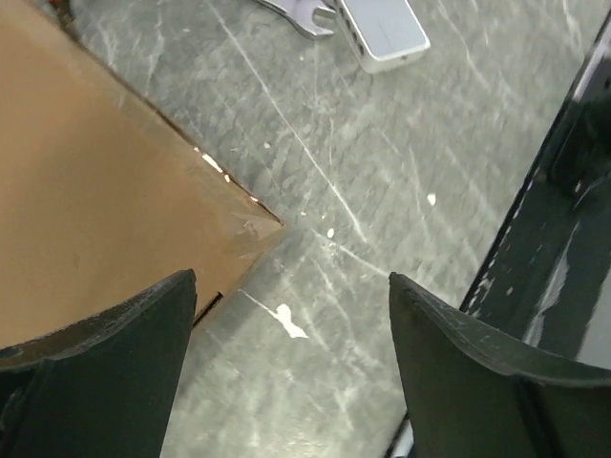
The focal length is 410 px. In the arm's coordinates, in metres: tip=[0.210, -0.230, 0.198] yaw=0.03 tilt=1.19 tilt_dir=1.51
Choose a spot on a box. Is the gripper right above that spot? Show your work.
Box: pixel (69, 200)
Spot straight below the gripper: (249, 320)
Gap right in the image ≈ -0.121 m
Gap up in the image ≈ 0.065 m
Image right, in the arm's axes = (cos(yaw), sin(yaw)) = (cos(0.03), sin(0.03)) = (1.000, 0.030)
Image up, in the arm's axes = (-sin(yaw), cos(yaw)) = (-0.030, 1.000)
Move = gap right · image right + gap up · image up = -0.121 · (1.000, 0.030) + 0.065 · (-0.030, 1.000) = (-0.123, 0.061) m
Goal = tip + move = (0.210, -0.230) + (-0.123, 0.061) = (0.087, -0.169) m
Length of the move = √((-0.123)² + 0.061²) = 0.137 m
Lined up (within 0.02 m)? 0.137 ≥ 0.02, so no
